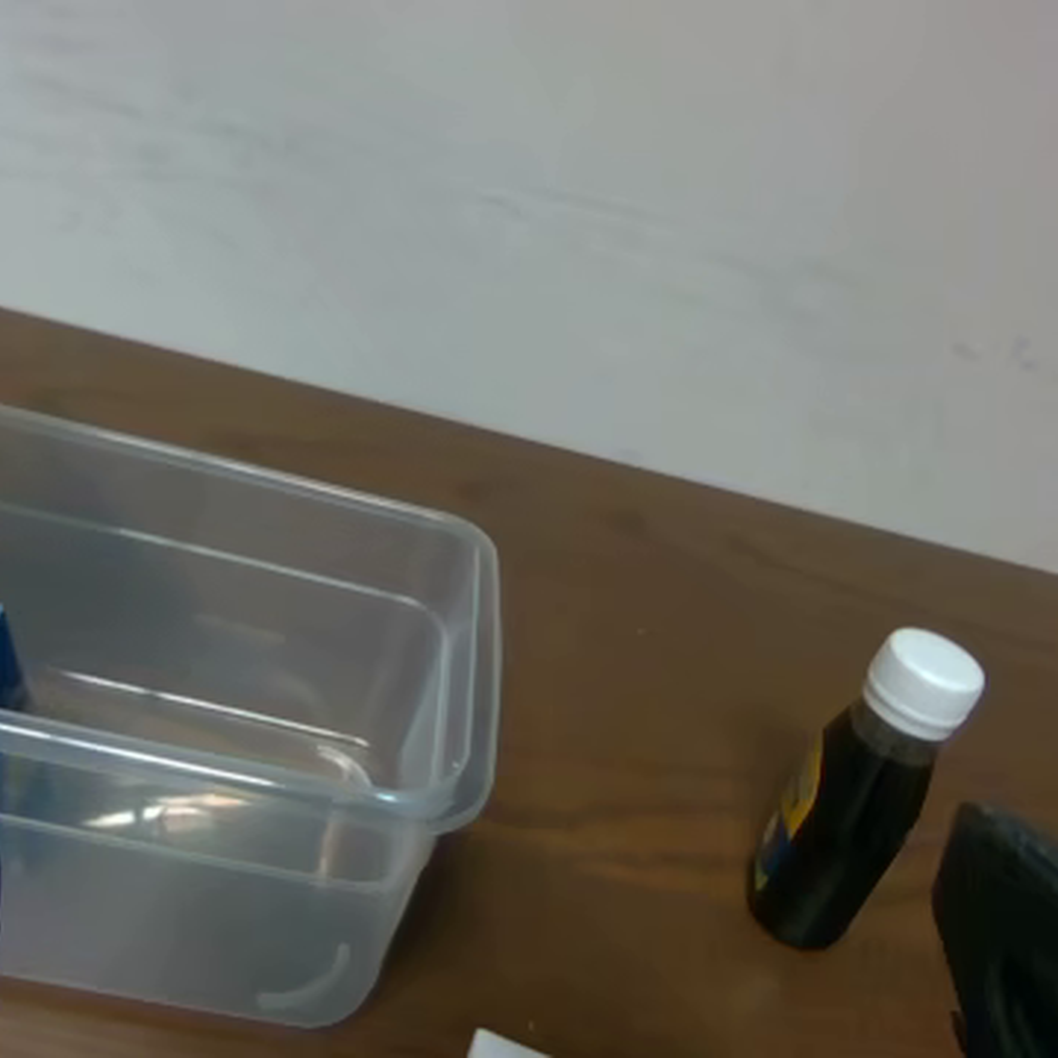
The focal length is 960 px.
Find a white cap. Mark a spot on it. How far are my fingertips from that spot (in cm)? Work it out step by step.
Where the fingertips would meet: at (462, 875), depth: about 9.5 cm
White cap: at (927, 674), depth: about 27.8 cm
Ahead = object depth - fingertip depth = 27.8 - 9.5 = 18.3 cm
Right of the fingertips: about 13.6 cm
Down from the fingertips: about 0.9 cm
Total distance = sqrt(ahead^2 + right^2 + down^2) = sqrt(18.3^2 + 13.6^2 + 0.9^2) = 22.8 cm
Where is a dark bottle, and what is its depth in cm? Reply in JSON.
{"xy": [847, 809], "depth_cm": 29.5}
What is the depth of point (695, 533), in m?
0.57
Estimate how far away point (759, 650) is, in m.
0.47
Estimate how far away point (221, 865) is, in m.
0.21
